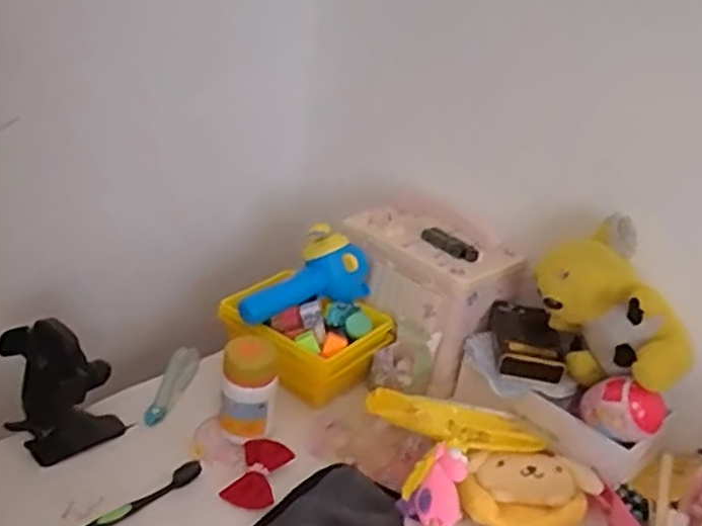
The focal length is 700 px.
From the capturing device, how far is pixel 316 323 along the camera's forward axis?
69.0cm

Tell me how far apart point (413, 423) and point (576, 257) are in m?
0.203

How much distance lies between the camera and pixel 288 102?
0.789m

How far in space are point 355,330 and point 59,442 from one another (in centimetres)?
29.4

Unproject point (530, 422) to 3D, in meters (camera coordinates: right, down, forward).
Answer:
(0.170, 0.151, 0.677)

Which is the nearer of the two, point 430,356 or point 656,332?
point 656,332

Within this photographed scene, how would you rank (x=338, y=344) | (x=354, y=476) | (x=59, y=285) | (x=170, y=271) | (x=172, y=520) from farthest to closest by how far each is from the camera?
(x=170, y=271), (x=59, y=285), (x=338, y=344), (x=354, y=476), (x=172, y=520)

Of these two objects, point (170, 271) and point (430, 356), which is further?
point (170, 271)

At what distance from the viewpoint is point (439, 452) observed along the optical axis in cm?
59.2

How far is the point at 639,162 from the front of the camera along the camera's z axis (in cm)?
74.0

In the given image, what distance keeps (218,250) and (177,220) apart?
0.069 m

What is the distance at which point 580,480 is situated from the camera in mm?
609

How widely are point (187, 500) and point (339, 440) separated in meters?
0.150

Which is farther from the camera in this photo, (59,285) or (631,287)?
(59,285)

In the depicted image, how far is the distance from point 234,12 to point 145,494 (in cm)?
44.0

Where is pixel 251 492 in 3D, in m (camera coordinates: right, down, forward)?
(-0.084, 0.193, 0.590)

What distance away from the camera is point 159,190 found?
83.6 centimetres

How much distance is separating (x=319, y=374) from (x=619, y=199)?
36.5 cm

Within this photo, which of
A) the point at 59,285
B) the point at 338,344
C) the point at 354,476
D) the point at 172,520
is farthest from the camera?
the point at 59,285

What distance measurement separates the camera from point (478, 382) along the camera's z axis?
0.746 metres

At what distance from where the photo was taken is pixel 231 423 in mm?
632

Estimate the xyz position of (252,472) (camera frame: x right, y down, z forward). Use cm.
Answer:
(-8.5, 18.1, 60.4)

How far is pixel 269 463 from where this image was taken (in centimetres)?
61.3
